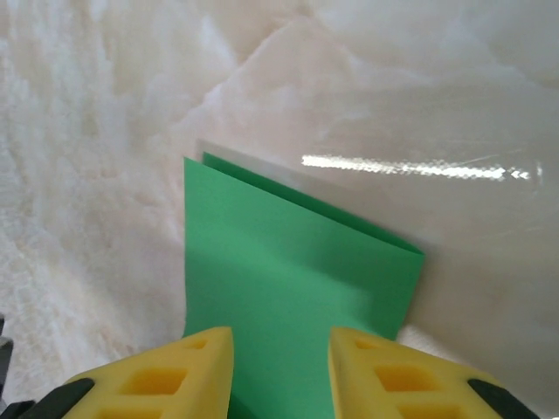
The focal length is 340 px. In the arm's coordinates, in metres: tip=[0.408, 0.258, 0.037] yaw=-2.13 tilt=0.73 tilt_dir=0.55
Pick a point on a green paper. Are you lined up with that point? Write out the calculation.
Green paper: pixel (284, 266)
Where the gripper would land if lowered vertically: (329, 311)
Offset right in the image ≈ -0.018 m
Offset up in the image ≈ 0.012 m
Image right, in the arm's axes = (cos(yaw), sin(yaw)) = (cos(-2.13), sin(-2.13)) = (-0.531, -0.848)
Image up, in the arm's axes = (-sin(yaw), cos(yaw)) = (0.848, -0.531)
Move = offset right · image right + offset up · image up = -0.018 · (-0.531, -0.848) + 0.012 · (0.848, -0.531) = (0.020, 0.009) m
Target = tip + move = (0.408, 0.258) + (0.020, 0.009) = (0.428, 0.267) m
Length of the move = √(0.020² + 0.009²) = 0.022 m
Lined up (within 0.02 m)? 0.022 ≥ 0.02, so no
